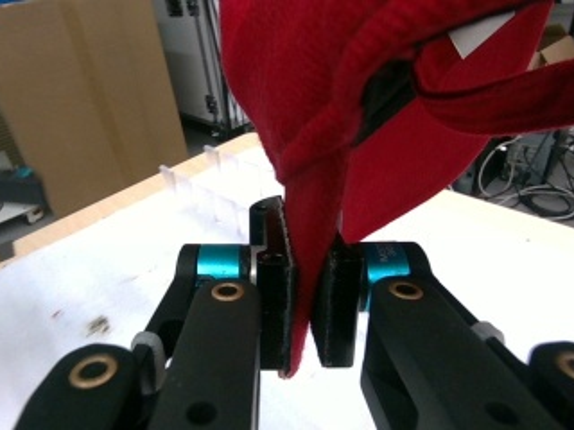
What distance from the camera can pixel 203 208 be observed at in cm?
41.2

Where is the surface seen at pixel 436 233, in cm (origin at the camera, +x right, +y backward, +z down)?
(14.8, -40.3, 1.9)

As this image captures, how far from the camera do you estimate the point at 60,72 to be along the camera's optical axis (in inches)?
60.70

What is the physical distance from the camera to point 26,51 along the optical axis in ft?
4.710

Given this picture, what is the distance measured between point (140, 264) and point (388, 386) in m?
0.375

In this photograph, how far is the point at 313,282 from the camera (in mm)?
89

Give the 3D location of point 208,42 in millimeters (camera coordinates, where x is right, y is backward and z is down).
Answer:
(-413, -2018, -912)

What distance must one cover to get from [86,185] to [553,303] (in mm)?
1869

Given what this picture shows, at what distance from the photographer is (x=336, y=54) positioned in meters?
0.064

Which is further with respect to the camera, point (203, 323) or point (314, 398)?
point (314, 398)

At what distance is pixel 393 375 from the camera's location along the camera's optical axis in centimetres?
7.0

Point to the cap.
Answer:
(372, 115)

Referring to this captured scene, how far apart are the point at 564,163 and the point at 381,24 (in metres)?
2.021

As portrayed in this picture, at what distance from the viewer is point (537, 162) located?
1.513 metres

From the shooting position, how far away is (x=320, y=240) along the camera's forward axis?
0.085 metres

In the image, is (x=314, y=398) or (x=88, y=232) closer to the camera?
(x=314, y=398)

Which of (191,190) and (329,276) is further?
(191,190)

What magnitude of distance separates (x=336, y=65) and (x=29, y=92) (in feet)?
6.048
